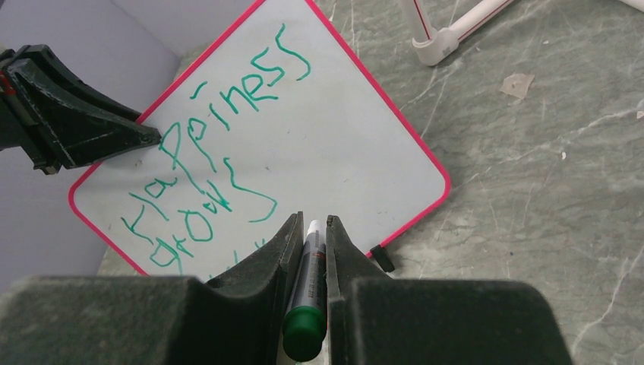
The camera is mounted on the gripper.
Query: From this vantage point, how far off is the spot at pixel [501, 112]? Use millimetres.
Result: 387 mm or so.
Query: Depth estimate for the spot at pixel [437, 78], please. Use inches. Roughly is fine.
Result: About 18 in from the camera.
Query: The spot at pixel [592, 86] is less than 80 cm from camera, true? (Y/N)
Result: Y.
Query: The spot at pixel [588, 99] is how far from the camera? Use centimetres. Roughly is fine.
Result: 34 cm.
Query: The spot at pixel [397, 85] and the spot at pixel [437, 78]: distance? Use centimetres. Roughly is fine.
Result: Just about 6 cm.
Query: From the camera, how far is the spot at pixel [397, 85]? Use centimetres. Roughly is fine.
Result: 48 cm.
